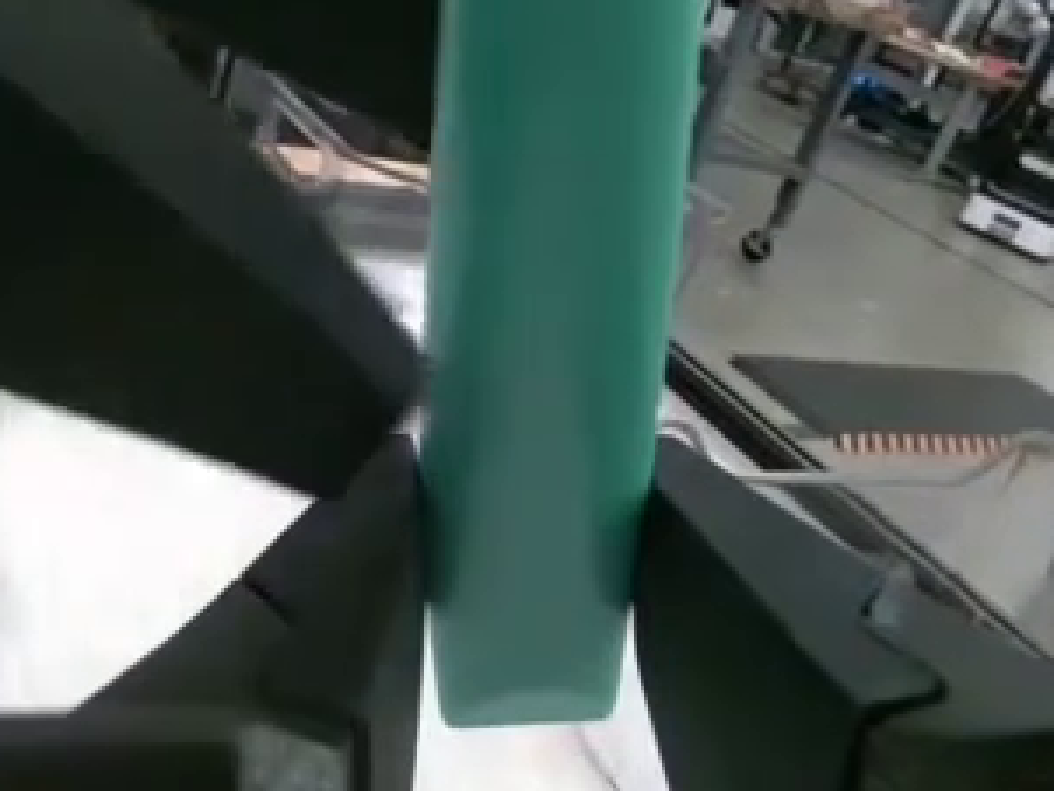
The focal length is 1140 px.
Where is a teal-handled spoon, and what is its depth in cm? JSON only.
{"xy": [579, 68], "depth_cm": 8.2}
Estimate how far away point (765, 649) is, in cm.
6.9
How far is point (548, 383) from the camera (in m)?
0.088
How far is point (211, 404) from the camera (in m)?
0.060
